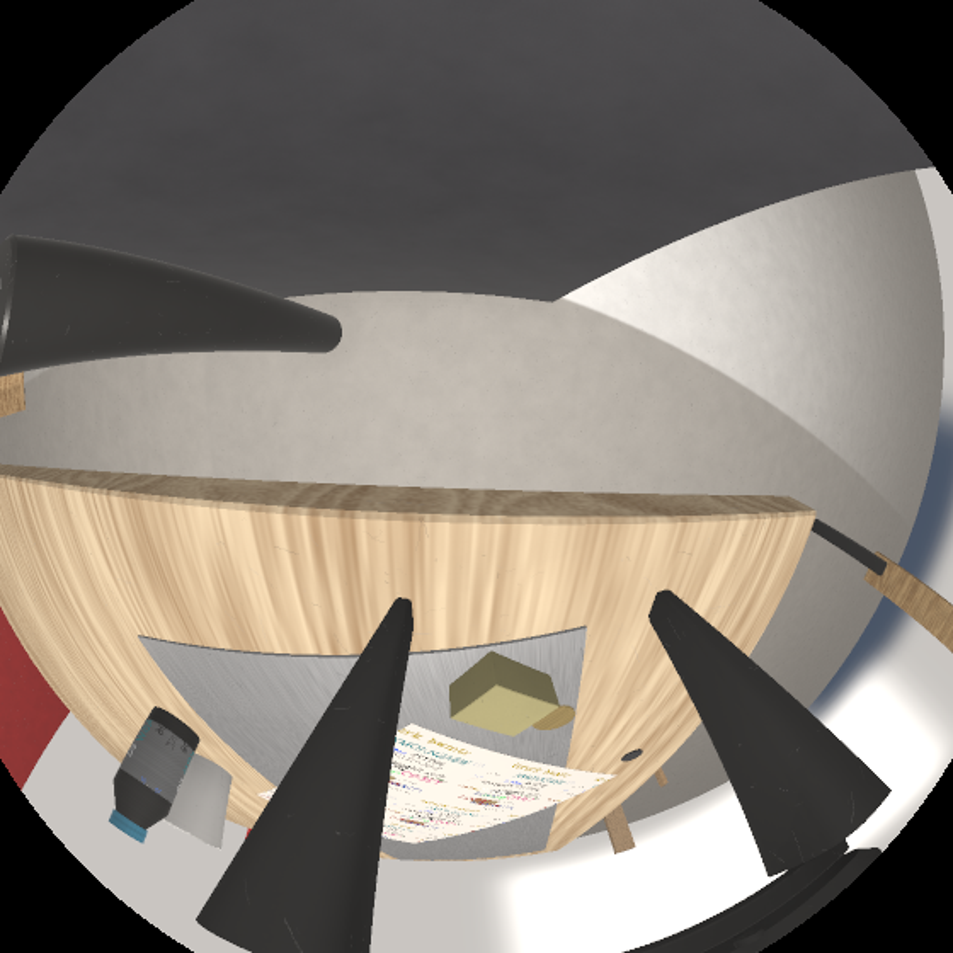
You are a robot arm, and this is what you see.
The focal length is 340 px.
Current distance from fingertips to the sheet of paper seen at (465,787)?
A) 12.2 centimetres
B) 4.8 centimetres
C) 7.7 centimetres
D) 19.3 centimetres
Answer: D
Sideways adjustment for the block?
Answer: 1.2 centimetres left
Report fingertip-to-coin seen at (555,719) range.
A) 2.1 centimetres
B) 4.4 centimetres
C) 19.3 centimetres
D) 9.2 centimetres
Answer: D
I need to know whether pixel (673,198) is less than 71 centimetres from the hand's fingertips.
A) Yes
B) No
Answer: A
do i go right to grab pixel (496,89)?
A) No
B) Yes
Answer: A
